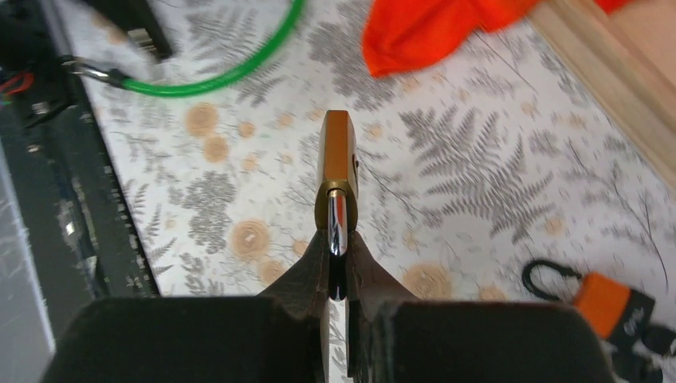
1. What's the camera depth reading for the key at pixel (602, 299)? Give it in cm.
25.7 cm, roughly.
2. In this picture, how far from the camera is the point at (251, 280)? Give it in cm.
About 33.2 cm from the camera.
3. Estimate the true distance between the key at pixel (602, 299) and the brass padlock at pixel (338, 152). Give it in cm.
It comes to 25.3 cm.
4. Give the depth of the brass padlock at pixel (338, 152) relative to the camera. Give it in cm.
Close to 13.2 cm.
5. For my depth test, please say which of the point at (167, 220) and the point at (613, 29) is the farther object.
I'd go with the point at (167, 220).
6. Tell me the distance from the camera to the point at (436, 153). Give it in cm.
The point at (436, 153) sits about 32.1 cm away.
